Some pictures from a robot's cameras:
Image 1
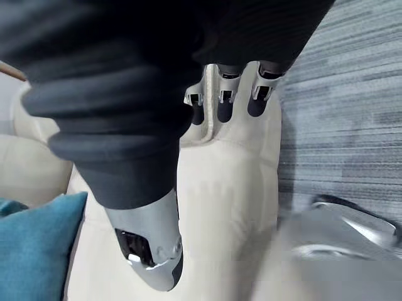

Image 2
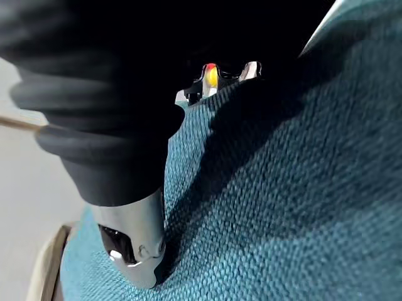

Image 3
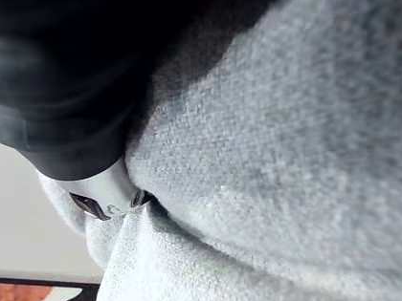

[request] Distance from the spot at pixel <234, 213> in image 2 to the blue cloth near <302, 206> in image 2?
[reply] 0.024 metres or so.
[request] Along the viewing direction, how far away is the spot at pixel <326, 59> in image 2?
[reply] The camera is 0.085 metres from the spot at pixel <326, 59> in image 2.
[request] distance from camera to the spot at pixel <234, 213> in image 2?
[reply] It's about 0.076 metres away.
